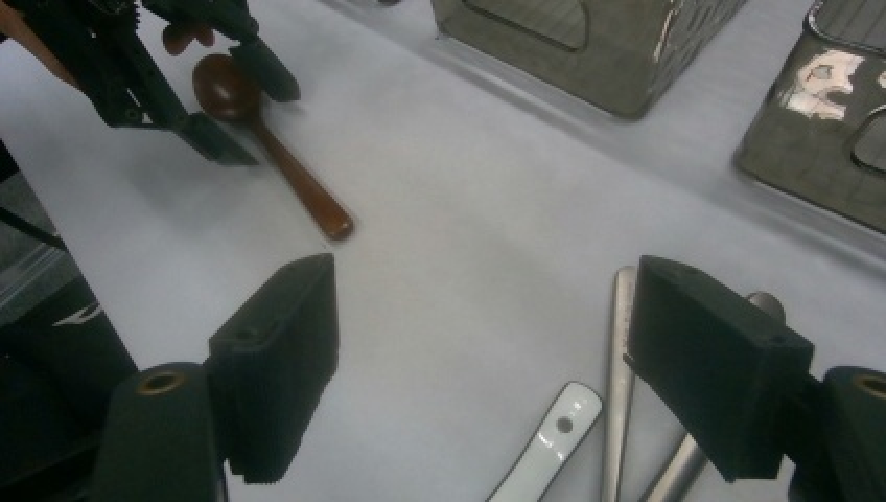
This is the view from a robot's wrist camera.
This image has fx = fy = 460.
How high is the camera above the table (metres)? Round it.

0.20

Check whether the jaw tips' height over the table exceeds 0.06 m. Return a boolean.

true

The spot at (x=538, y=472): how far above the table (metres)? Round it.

0.00

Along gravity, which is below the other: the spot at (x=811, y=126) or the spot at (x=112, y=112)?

spot at (x=811, y=126)

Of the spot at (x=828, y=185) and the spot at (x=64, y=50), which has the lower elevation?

spot at (x=828, y=185)

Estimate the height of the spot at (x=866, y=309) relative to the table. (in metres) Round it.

0.00

